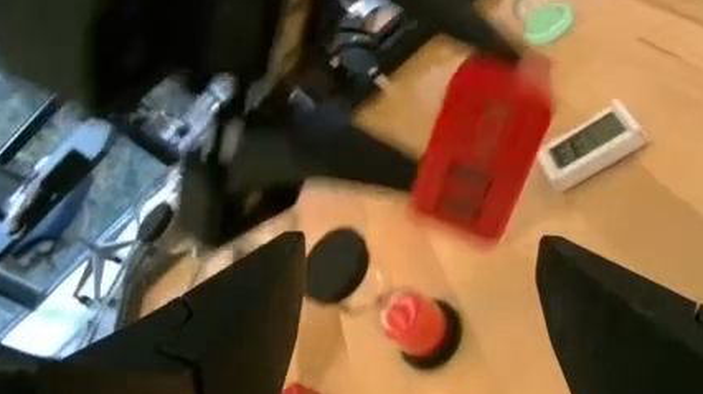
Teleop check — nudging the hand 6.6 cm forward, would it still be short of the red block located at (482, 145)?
No

